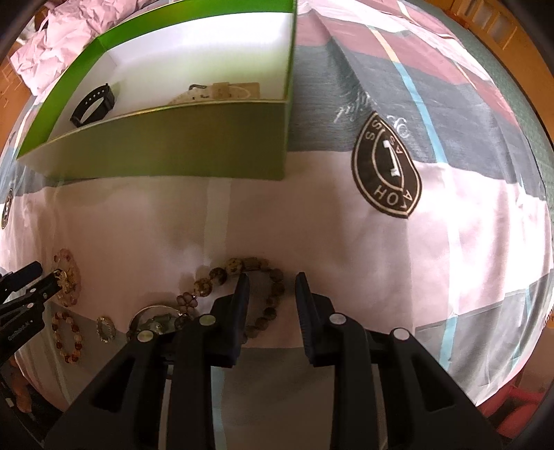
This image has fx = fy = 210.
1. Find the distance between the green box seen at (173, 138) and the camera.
about 9.2 cm
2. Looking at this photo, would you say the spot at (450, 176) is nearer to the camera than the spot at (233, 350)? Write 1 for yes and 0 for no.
0
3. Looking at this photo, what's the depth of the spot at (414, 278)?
about 12.2 cm
